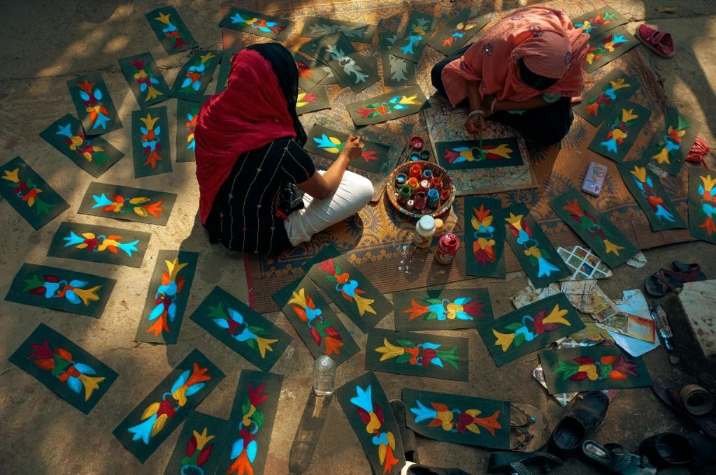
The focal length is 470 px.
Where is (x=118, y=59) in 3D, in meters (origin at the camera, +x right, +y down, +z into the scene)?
(-2.07, -1.54, 4.05)

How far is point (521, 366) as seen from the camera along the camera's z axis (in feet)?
9.41

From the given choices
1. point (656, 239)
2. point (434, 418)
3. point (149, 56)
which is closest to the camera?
point (434, 418)

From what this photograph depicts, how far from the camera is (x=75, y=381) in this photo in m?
2.75

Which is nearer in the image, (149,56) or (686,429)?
(686,429)

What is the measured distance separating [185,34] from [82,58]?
887mm

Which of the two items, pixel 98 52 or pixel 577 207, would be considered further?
pixel 98 52

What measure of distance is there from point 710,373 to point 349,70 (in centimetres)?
334

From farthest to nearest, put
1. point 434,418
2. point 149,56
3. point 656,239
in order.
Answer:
1. point 149,56
2. point 656,239
3. point 434,418

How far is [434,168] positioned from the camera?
3.40 meters

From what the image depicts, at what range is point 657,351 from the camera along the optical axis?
293 centimetres

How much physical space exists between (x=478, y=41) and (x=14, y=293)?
11.6 ft

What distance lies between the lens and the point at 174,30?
422 centimetres

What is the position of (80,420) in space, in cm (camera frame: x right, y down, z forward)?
(-157, 104, 266)

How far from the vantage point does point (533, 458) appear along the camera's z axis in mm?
2490

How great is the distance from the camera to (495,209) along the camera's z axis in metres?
3.38

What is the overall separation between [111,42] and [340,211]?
2.79m

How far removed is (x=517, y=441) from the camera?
2.64 metres

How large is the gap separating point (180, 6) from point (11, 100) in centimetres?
166

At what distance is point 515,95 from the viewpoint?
3355mm

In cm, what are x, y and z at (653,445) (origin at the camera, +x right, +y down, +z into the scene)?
(160, 113, 255)

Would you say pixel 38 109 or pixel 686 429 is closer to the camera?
pixel 686 429

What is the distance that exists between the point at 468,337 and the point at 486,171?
4.22 feet
